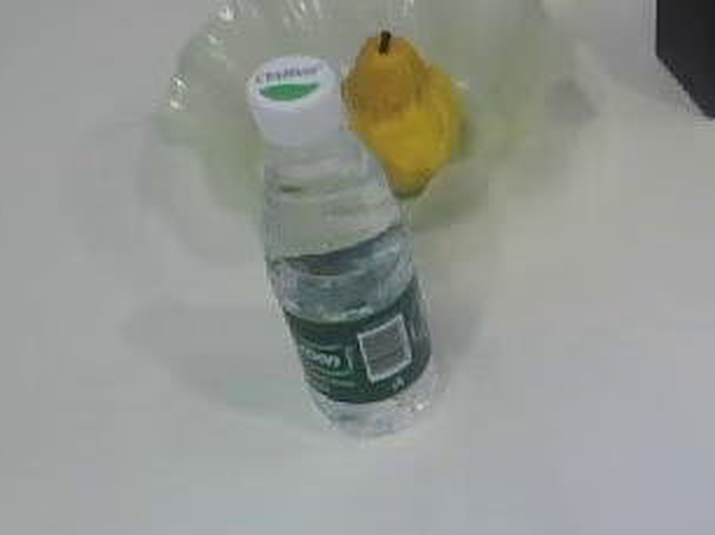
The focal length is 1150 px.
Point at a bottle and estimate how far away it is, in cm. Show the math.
Location: (342, 269)
Edges: (266, 263), (402, 229)
Size in the image = sqrt((402 - 266)^2 + (263 - 229)^2) = 140 px
True size ≈ 5.5 cm
Distance from the camera = focal length * true size / size in the image = 1150 * 5.5 / 140 = 45.2 cm
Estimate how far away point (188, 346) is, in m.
0.570
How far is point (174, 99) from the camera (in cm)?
61.3
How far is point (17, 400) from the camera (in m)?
0.557
